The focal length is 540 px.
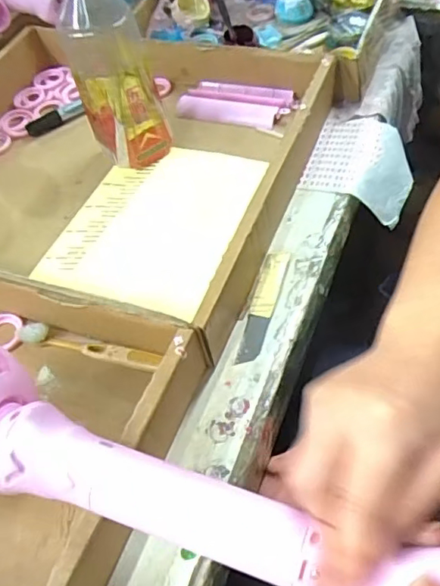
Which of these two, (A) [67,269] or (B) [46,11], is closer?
(A) [67,269]

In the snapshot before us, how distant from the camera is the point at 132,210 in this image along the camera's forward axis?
1.684 feet

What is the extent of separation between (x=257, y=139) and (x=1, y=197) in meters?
0.266

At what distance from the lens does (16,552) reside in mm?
351

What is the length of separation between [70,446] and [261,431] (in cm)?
14.2

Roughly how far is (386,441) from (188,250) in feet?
0.933

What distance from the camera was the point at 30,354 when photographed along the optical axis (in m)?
0.442

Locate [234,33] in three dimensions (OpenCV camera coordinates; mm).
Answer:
(18, -296, 628)

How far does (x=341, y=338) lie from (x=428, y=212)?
705 millimetres

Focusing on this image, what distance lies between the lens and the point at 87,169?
56.8 centimetres

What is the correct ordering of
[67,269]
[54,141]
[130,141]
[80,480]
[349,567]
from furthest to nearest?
[54,141] > [130,141] > [67,269] > [80,480] > [349,567]

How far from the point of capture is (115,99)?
494 millimetres

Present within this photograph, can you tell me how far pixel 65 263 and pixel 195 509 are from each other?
26.6cm

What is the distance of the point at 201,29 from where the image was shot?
67.9 centimetres

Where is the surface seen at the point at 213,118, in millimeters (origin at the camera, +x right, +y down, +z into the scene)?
(-6, -189, 596)

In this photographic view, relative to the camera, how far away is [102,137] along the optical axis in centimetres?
53.5

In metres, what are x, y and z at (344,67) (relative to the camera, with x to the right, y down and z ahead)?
(0.128, -0.231, 0.553)

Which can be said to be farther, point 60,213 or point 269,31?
point 269,31

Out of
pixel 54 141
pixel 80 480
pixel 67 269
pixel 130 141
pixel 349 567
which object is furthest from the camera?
pixel 54 141

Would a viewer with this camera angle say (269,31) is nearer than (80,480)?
No

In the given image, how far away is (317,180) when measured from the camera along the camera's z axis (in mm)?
523

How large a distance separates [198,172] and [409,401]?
14.12 inches

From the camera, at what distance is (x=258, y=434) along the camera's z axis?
1.247 ft
